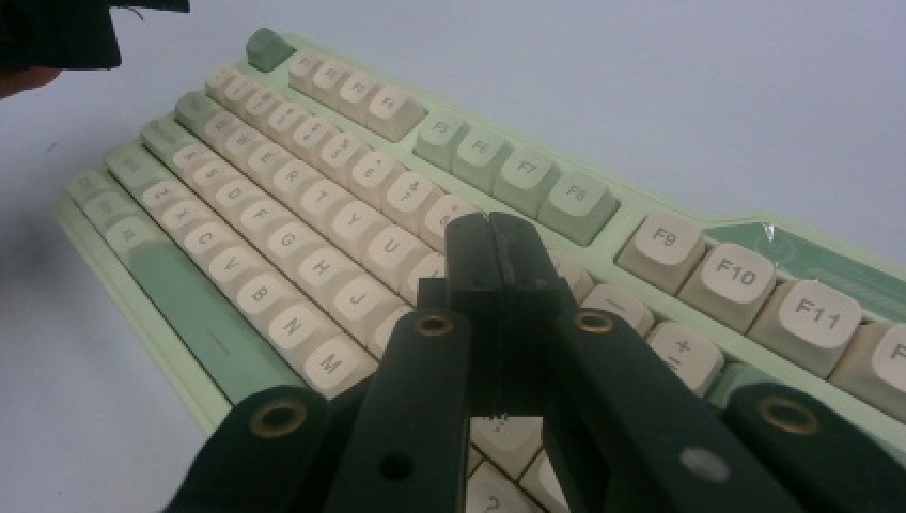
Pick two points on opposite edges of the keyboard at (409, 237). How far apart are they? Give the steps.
Actual size ≈ 29.1 cm
Edge pixels: (57, 221), (873, 259)
Size in pixels = √((873 - 57)² + (259 - 221)²) = 817 px
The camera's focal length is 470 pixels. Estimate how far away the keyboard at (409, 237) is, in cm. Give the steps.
Distance from the camera = focal length × actual size / size in pixels = 470 × 29.1 / 817 = 16.7 cm
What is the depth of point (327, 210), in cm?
16.3
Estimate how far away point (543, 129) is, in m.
0.215
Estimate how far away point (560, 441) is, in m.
0.074
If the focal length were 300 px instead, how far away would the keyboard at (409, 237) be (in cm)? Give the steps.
Distance from the camera = focal length × actual size / size in pixels = 300 × 29.1 / 817 = 10.7 cm
